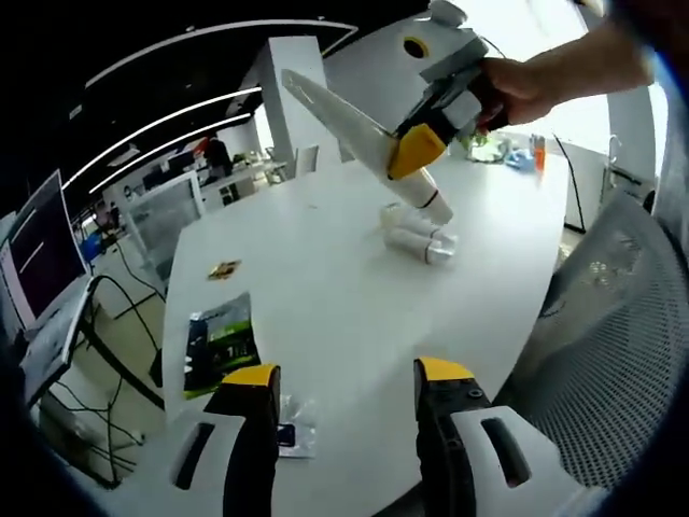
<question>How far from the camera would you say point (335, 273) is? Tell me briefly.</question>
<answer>The depth of point (335, 273) is 34.2 cm.</answer>
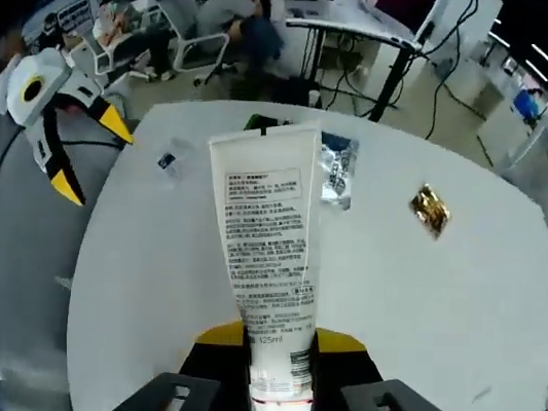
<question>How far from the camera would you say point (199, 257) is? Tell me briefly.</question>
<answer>The depth of point (199, 257) is 20.1 cm.</answer>
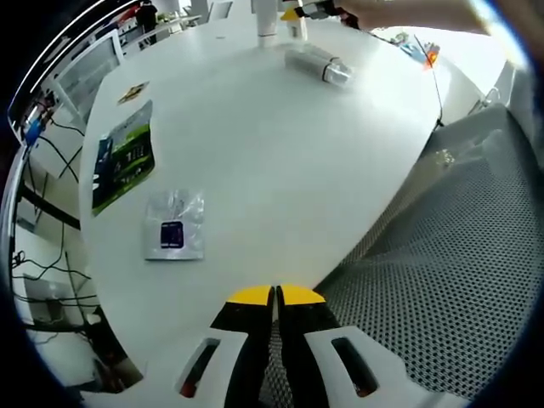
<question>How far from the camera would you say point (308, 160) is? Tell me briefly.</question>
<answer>The depth of point (308, 160) is 16.1 cm.</answer>
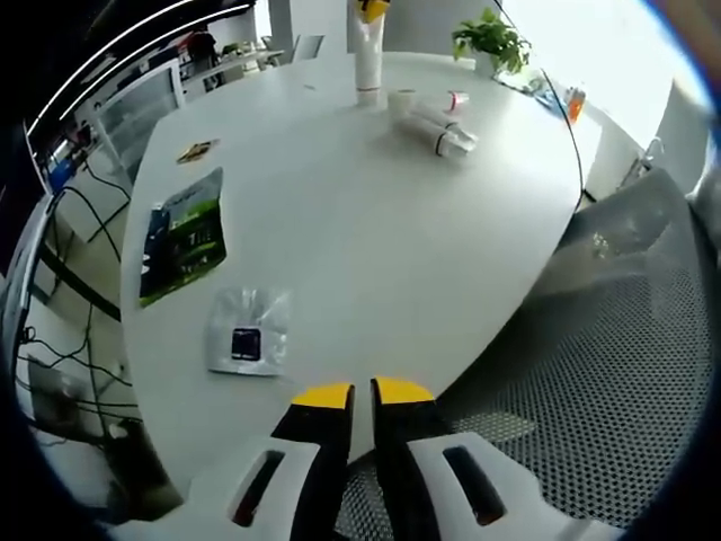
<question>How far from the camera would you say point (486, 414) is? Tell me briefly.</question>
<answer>The depth of point (486, 414) is 12.0 cm.</answer>
